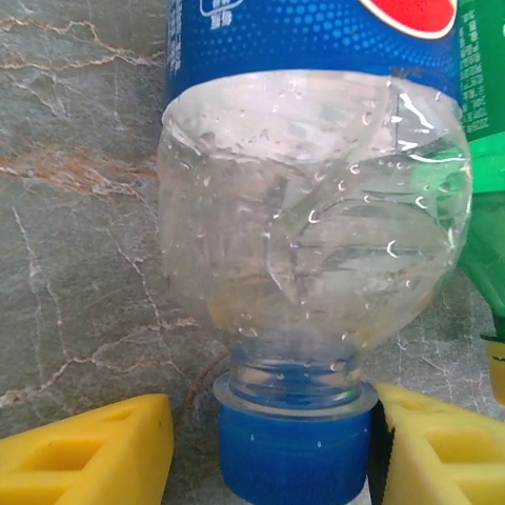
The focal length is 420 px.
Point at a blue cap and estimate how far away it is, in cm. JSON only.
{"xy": [277, 460], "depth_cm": 6.8}
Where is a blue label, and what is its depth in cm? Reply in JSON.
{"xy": [219, 37], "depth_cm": 6.0}
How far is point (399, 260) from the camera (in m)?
0.063
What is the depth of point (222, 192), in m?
0.060
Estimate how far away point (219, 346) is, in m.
0.101
